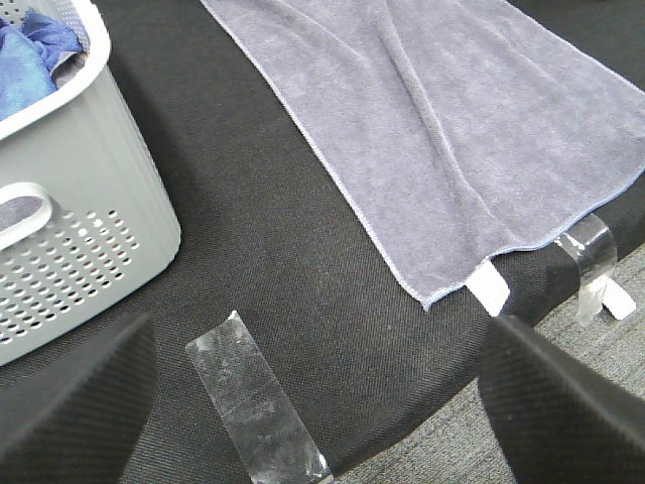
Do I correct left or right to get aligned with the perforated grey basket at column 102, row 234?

Should be left.

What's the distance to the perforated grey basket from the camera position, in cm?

Roughly 31.6 cm from the viewpoint.

